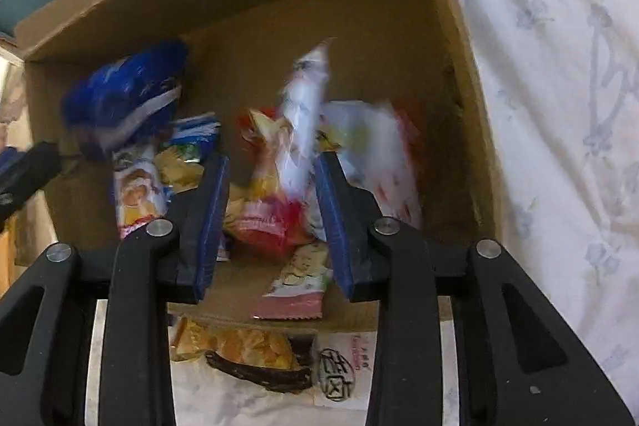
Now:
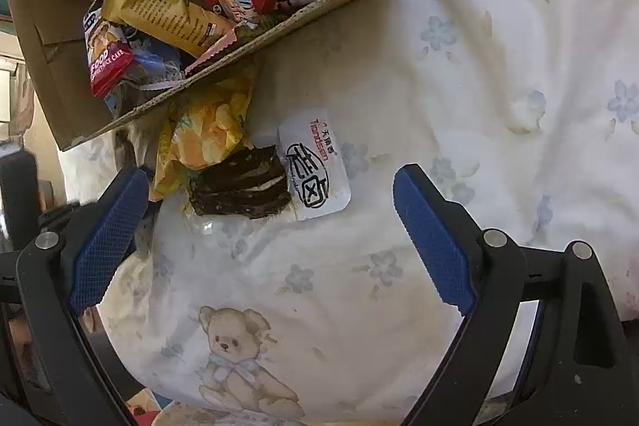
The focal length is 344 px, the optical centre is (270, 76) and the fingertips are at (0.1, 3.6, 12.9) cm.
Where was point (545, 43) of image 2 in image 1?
[579, 319]
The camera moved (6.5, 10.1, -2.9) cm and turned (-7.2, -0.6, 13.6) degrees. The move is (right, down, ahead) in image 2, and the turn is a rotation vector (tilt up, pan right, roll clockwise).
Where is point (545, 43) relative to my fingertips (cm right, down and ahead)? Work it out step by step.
Same point in image 1: (579, 319)
Lens distortion: too large to triangulate
Depth by eye ≈ 13.7 cm
Right of the camera ≈ 14.5 cm
Down from the camera ≈ -1.7 cm
Offset = (right, down, depth) - fingertips = (14.5, -1.7, 13.7) - (0.1, 3.6, 12.9) = (14.4, -5.3, 0.8) cm
Between the fingers? no
